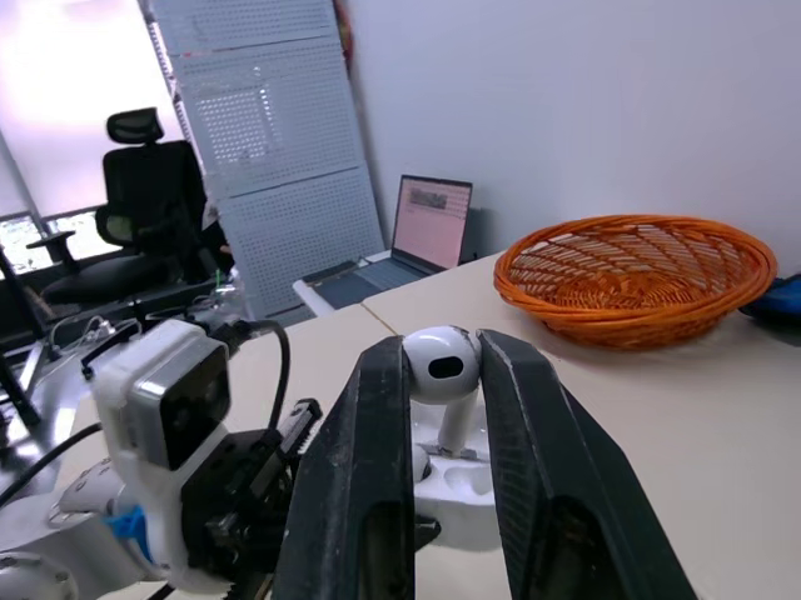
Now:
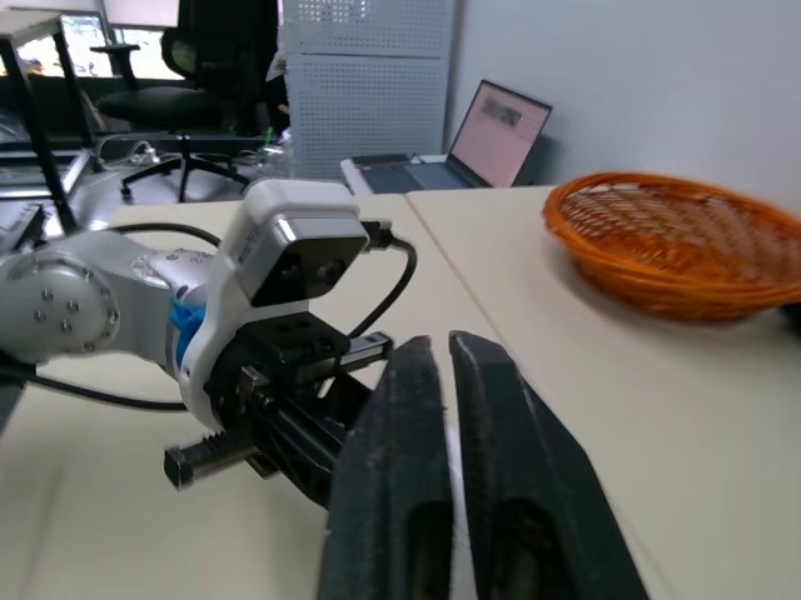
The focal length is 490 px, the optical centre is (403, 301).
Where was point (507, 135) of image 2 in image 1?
[440, 218]
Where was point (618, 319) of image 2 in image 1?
[599, 364]
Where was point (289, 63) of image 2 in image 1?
[220, 208]
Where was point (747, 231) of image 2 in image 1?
[684, 245]
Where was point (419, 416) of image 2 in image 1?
on the gripper
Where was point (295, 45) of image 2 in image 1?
[222, 192]
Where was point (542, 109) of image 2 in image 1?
[464, 187]
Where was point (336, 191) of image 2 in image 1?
moved
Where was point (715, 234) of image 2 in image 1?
[656, 256]
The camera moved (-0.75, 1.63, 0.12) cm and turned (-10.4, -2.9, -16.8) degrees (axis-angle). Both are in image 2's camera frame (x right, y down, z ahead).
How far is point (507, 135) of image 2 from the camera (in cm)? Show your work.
Match in image 1: (440, 218)
Lens distortion: small
With the camera's turn undone = (440, 218) rotated by (10.4, 2.9, 16.8) degrees = (504, 142)
Parallax in y = 142 − 135 = 7 px, too small to triangulate
Depth by eye ≈ 108.2 cm
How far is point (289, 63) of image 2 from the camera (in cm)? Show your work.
Match in image 1: (220, 208)
Lens distortion: small
With the camera's turn undone = (220, 208) rotated by (10.4, 2.9, 16.8) degrees = (286, 66)
Parallax in x = 286 − 289 = -3 px, too small to triangulate
Depth by eye ≈ 140.0 cm
